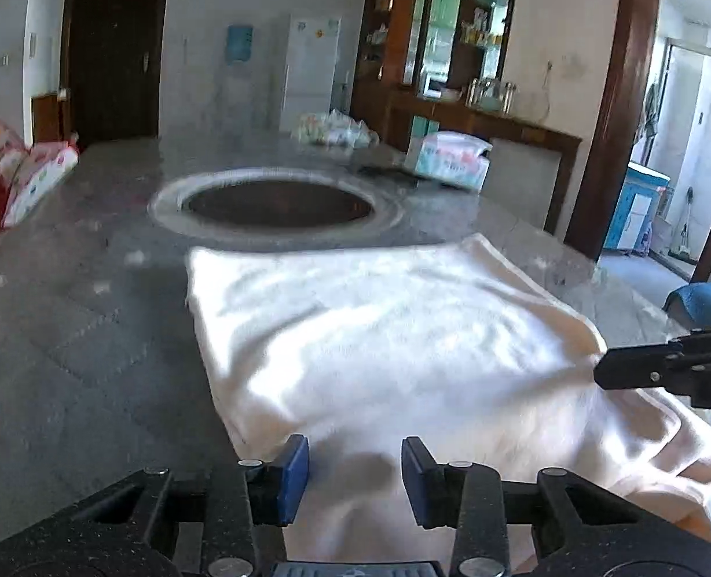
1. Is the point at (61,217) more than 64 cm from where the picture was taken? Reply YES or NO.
NO
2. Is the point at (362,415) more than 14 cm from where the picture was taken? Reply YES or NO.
YES
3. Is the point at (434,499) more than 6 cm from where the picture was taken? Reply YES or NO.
YES
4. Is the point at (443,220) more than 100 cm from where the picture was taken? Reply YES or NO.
NO
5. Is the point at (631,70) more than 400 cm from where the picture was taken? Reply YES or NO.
NO
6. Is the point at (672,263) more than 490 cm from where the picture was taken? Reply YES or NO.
NO
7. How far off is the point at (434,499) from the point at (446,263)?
around 29.9 cm
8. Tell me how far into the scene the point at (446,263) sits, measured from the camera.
around 38.2 cm
